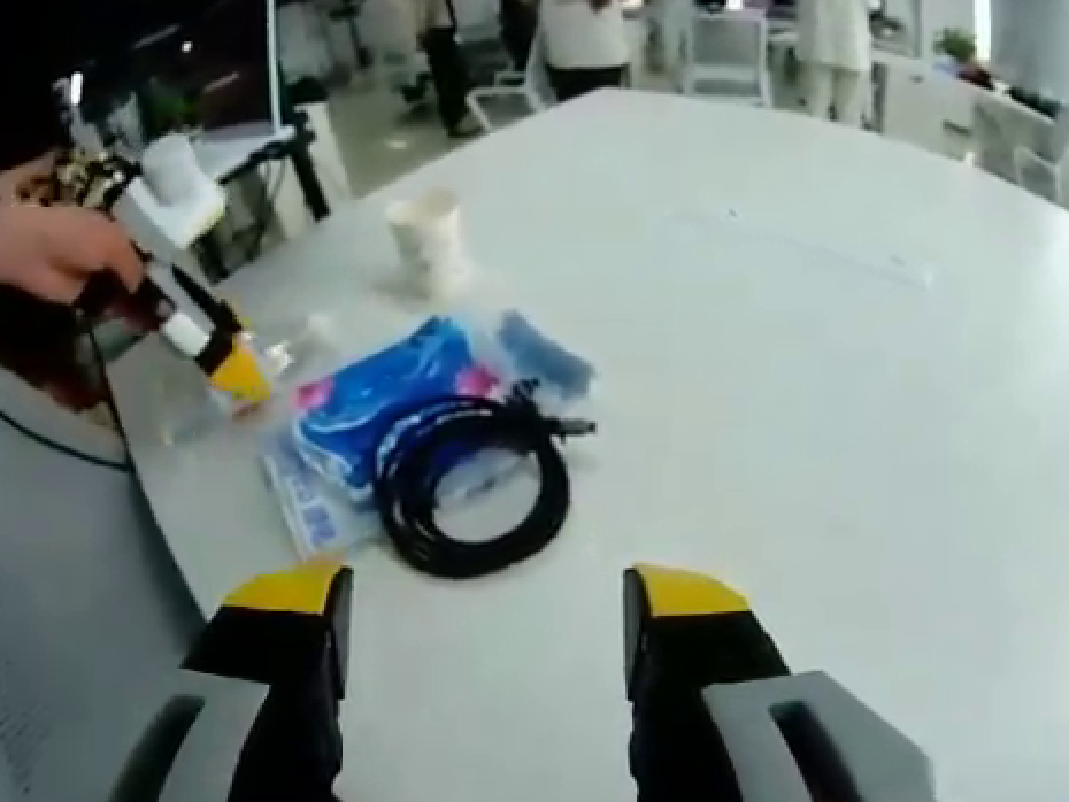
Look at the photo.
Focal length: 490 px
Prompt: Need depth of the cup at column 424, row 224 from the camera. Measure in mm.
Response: 393 mm

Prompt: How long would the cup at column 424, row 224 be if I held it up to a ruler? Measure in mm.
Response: 97 mm

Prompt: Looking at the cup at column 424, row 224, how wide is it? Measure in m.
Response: 0.056 m

